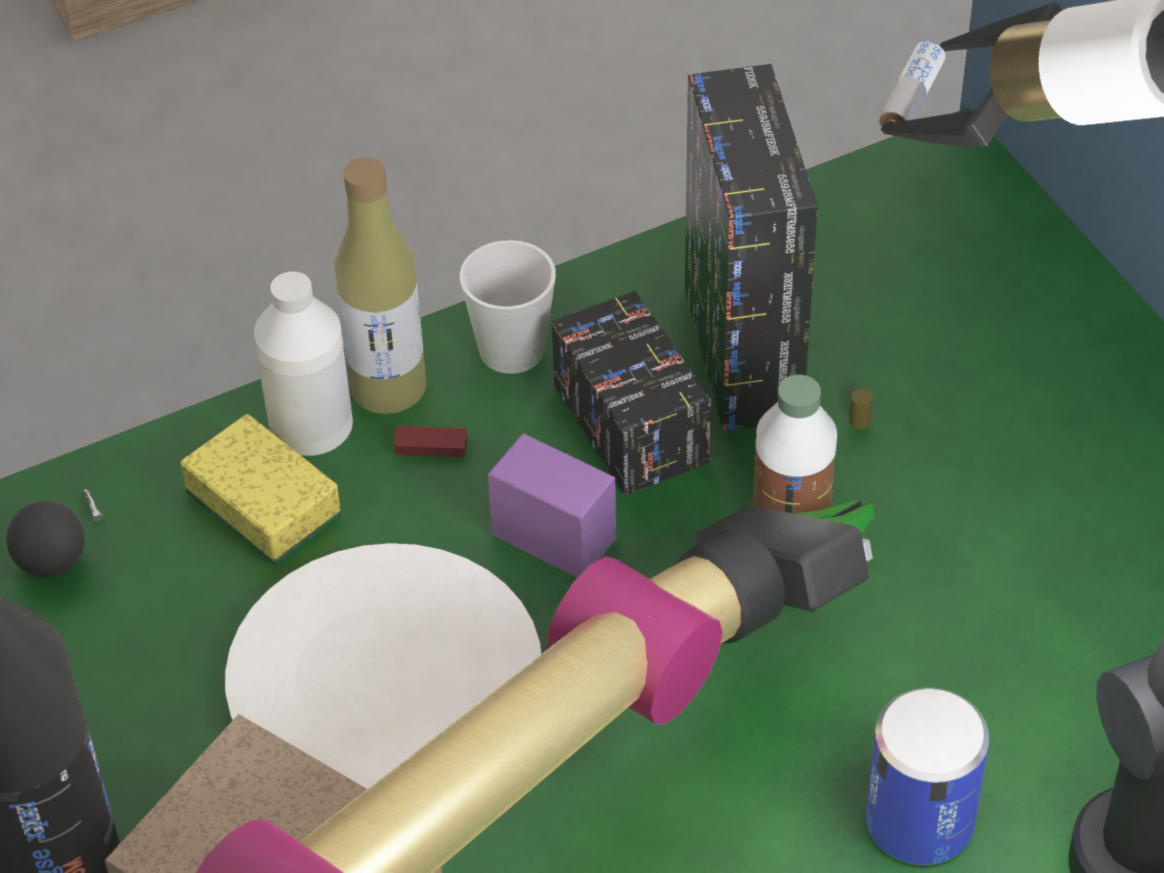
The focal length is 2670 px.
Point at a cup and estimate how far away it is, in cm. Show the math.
Position in the image: (509, 303)
Edges: (507, 241), (507, 372)
Size in the image = 372 - 241 = 131 px
Physical size: about 10.3 cm
Depth = focal length * physical size / size in the image = 2670 * 10.3 / 131 = 209.9 cm
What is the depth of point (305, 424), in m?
2.028
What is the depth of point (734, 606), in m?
1.789
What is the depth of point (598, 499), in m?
1.930
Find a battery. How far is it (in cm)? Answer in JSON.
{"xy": [913, 83], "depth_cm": 174.6}
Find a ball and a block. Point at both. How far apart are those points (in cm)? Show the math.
Ball: pixel (46, 538), depth: about 194.4 cm
Block: pixel (431, 441), depth: about 204.9 cm
Difference across the image: about 28.3 cm
Depth difference = 204.9 - 194.4 = 10.5 cm
Straight-line distance = sqrt(difference across the image^2 + depth difference^2) = sqrt(28.3^2 + 10.5^2) = 30.2 cm
